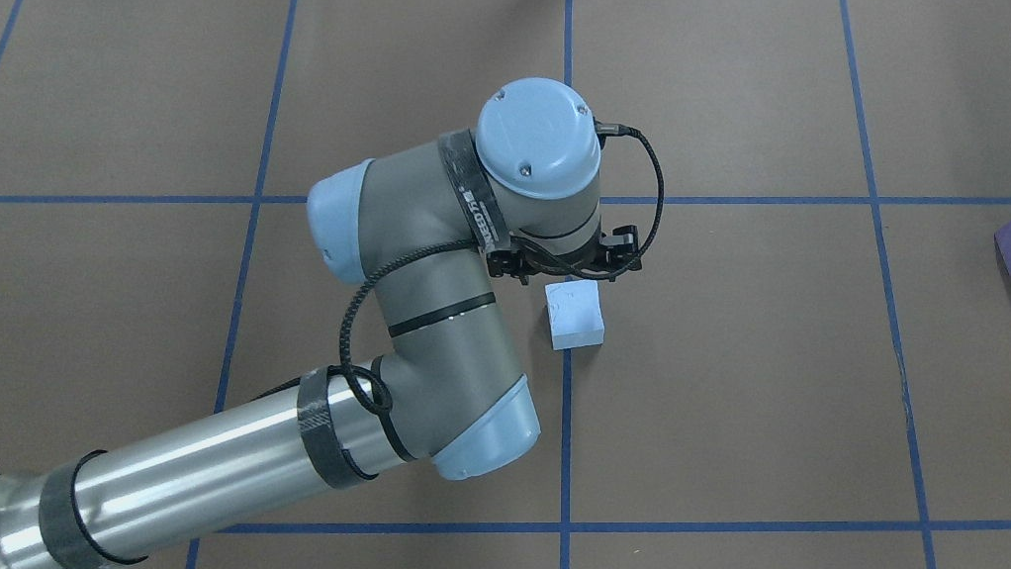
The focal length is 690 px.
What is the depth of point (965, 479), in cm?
78.5
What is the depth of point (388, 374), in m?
0.45
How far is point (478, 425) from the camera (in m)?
0.44
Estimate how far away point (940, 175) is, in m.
0.92
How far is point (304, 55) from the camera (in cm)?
97.3
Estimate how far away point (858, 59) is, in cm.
98.2
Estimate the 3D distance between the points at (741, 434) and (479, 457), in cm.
43.5
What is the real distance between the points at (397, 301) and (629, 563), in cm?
45.2
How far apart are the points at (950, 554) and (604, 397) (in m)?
0.41
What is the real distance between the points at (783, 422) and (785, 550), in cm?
13.9
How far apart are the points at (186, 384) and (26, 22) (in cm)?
61.7
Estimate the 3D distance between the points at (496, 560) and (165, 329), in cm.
48.0
